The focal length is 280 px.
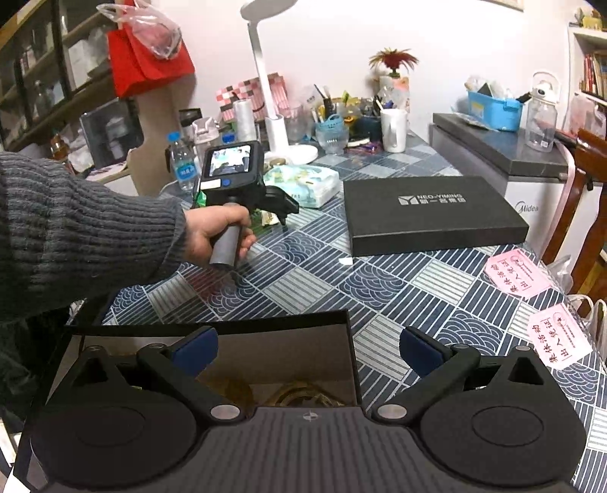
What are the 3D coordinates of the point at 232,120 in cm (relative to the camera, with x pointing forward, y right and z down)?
(79.8, -24.6, -44.5)

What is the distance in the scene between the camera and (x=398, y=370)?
0.285 meters

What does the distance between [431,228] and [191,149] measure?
0.669 metres

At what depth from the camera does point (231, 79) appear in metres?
0.905

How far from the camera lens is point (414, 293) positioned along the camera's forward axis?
36.6cm

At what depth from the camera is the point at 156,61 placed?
0.611 metres

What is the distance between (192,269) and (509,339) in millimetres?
499

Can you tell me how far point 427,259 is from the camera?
0.413 m

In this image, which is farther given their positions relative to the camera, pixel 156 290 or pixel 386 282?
pixel 156 290

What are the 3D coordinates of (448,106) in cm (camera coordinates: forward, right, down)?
(94.8, 57.5, -64.2)

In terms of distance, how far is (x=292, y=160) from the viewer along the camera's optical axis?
30.34 inches

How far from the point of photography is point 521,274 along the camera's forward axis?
35.4 centimetres

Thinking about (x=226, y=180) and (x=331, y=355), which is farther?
(x=226, y=180)

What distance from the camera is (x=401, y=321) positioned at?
1.099ft

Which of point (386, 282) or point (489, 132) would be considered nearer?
point (386, 282)

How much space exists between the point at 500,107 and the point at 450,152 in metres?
0.265

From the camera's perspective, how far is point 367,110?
806 mm

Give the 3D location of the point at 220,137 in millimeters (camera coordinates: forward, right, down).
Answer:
(651, -230, -317)

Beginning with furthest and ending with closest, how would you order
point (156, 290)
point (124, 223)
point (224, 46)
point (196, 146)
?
1. point (224, 46)
2. point (196, 146)
3. point (156, 290)
4. point (124, 223)

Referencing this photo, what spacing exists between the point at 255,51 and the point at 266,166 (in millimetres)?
370

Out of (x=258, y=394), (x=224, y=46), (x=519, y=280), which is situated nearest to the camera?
(x=258, y=394)

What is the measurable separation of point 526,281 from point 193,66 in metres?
1.206

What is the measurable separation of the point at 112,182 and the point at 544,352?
1138 mm
